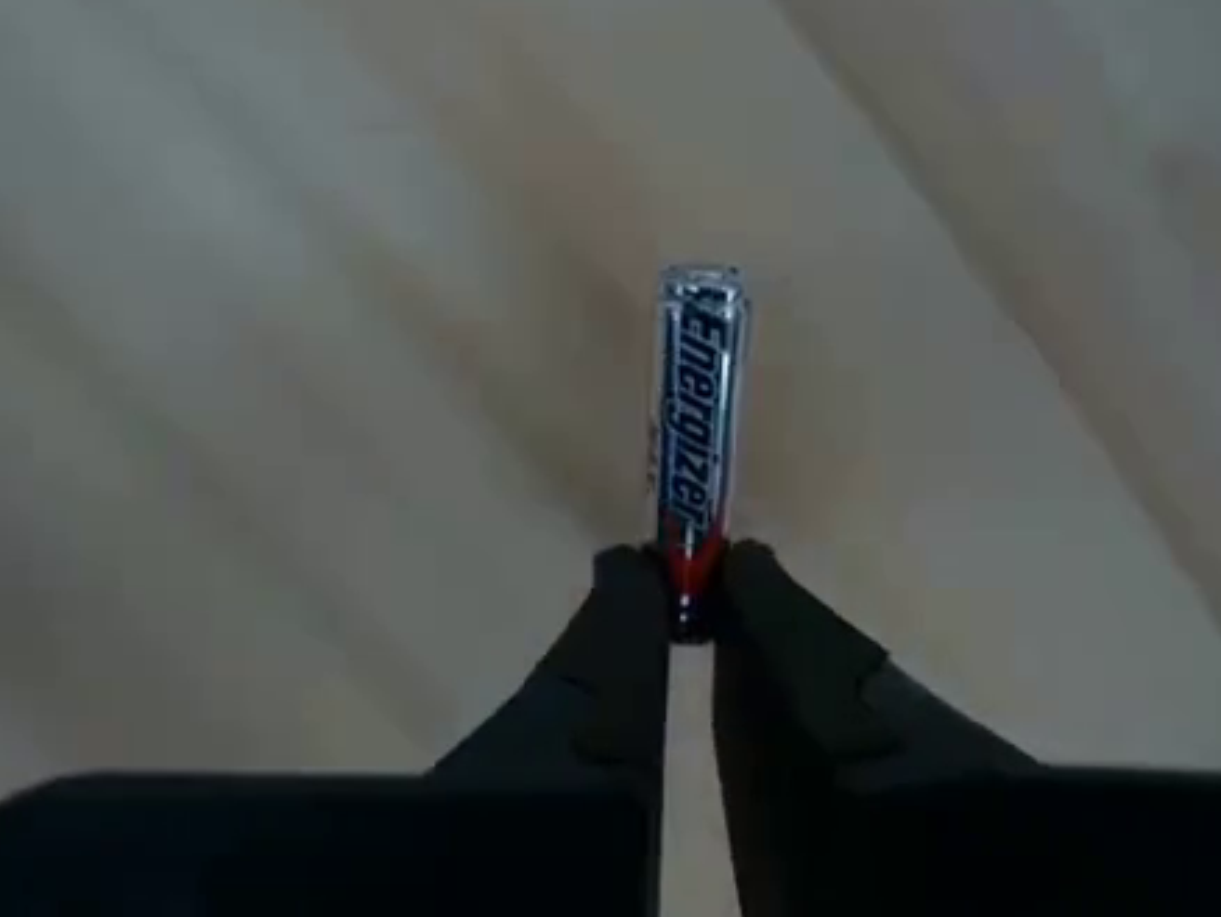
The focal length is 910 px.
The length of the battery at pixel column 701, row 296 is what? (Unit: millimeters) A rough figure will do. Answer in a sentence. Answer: I'd put the battery at pixel column 701, row 296 at 37 mm.
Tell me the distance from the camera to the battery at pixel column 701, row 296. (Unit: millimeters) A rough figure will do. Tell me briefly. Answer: 91 mm or so.
